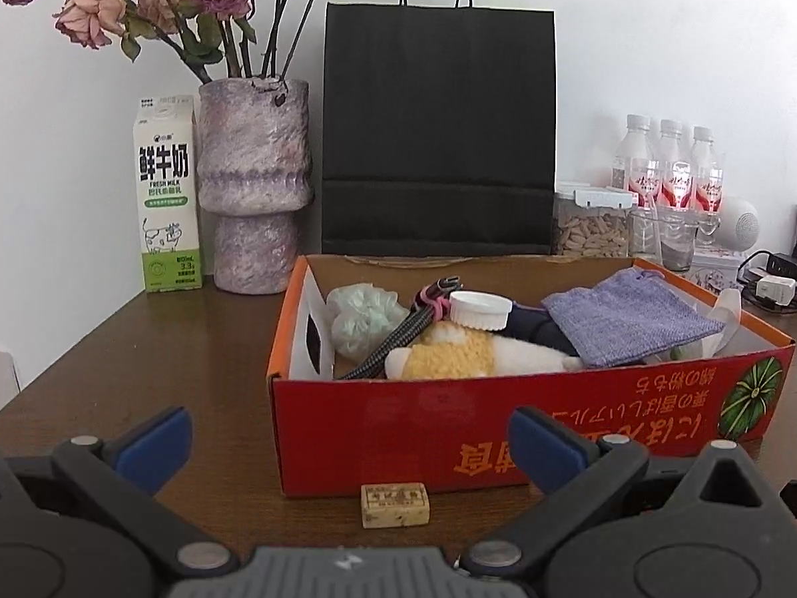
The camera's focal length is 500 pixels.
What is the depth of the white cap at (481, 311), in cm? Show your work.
Actual span ≈ 3.8 cm
Edges: (449, 306), (508, 315)
Apparent span = √((508 − 449)² + (315 − 306)²) = 60 px
Distance from the camera = focal length × actual span ÷ apparent span = 500 × 3.8 ÷ 60 = 31.7 cm
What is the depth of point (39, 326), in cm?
70.4
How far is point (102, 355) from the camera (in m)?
0.397
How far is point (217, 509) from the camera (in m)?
0.227
